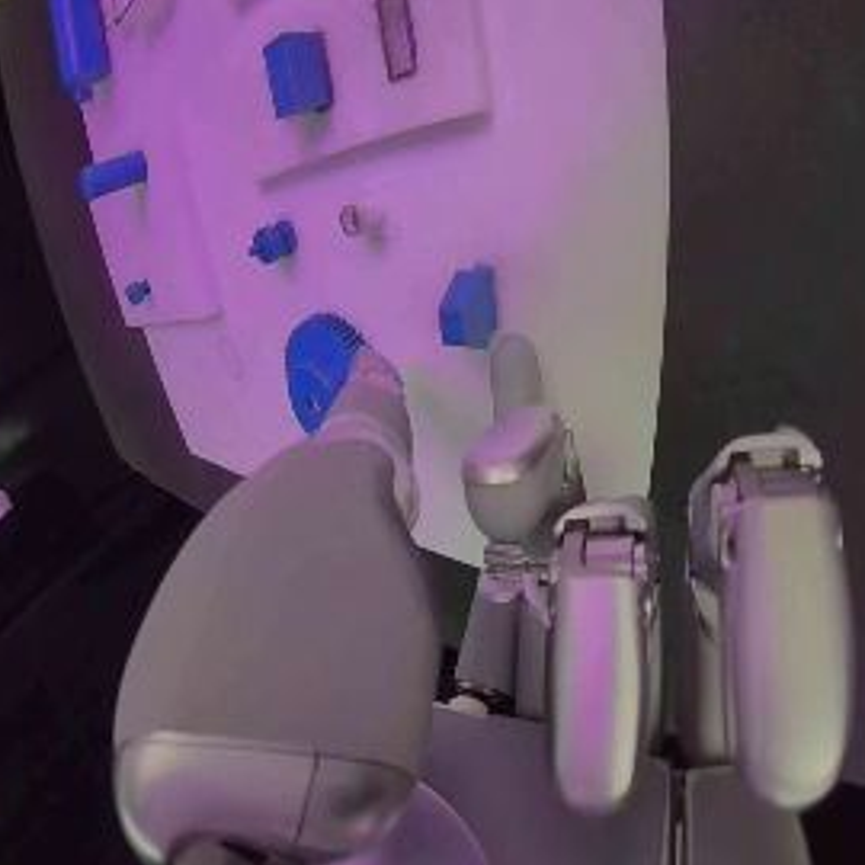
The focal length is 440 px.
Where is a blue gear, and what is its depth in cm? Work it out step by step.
Pixel: (321, 347)
Edges: (293, 408), (337, 319)
Apparent size = √((337 − 293)² + (408 − 319)²) = 99 px
Physical size ≈ 4.4 cm
Distance = focal length × physical size / apparent size = 440 × 4.4 / 99 = 19.6 cm
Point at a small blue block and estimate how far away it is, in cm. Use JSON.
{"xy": [466, 315], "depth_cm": 13.1}
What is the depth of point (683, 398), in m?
0.129
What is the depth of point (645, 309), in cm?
12.3
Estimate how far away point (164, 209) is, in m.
0.205
